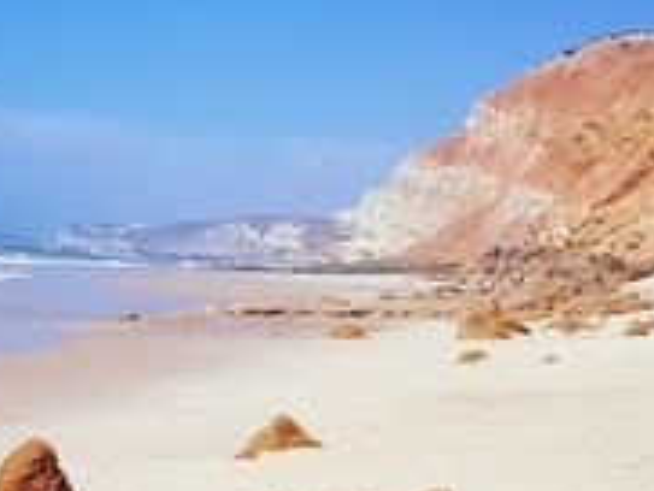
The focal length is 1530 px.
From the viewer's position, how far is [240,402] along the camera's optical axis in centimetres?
1437

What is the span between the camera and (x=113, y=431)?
12110 mm

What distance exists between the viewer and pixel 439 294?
135 ft

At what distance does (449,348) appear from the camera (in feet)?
66.9

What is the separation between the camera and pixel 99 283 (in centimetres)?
5128

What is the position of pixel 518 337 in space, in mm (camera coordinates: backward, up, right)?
(-20732, -1255, 2590)

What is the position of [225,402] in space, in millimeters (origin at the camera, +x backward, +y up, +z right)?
(-14460, -1495, -961)

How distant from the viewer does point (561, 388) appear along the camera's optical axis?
43.9ft

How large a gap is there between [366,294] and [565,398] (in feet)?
106

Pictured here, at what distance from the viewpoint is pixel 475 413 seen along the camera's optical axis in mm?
11963

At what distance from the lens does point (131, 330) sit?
26.7 metres

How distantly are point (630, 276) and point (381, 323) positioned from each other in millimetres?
6752

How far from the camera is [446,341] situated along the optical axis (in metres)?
22.2

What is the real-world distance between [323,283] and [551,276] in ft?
59.0

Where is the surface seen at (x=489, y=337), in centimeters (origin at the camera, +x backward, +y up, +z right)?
(-2059, -125, 218)
